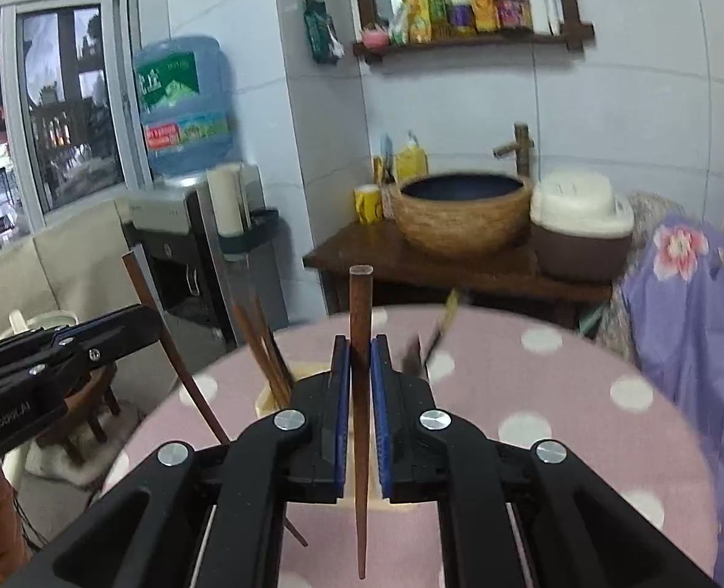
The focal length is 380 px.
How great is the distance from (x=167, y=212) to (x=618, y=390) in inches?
41.00

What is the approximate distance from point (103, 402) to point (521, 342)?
32.60 inches

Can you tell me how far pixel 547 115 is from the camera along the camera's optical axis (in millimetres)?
936

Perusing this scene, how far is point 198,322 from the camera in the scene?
3.527 feet

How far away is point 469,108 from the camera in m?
1.039

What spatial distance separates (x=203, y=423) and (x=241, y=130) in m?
0.842

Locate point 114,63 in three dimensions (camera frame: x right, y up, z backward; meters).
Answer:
(-0.786, 0.697, -0.827)

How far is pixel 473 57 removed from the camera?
0.947 meters

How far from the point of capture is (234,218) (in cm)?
88.6

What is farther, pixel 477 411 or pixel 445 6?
pixel 445 6

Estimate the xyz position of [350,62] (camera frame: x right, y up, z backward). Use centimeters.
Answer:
(-3.7, 76.3, -107.9)

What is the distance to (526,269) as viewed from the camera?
30.97 inches

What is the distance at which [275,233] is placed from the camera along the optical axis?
3.352ft

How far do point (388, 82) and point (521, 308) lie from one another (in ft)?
2.761

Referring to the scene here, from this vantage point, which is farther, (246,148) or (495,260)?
(246,148)

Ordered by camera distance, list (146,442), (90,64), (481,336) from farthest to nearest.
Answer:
1. (90,64)
2. (481,336)
3. (146,442)

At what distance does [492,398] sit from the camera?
489mm
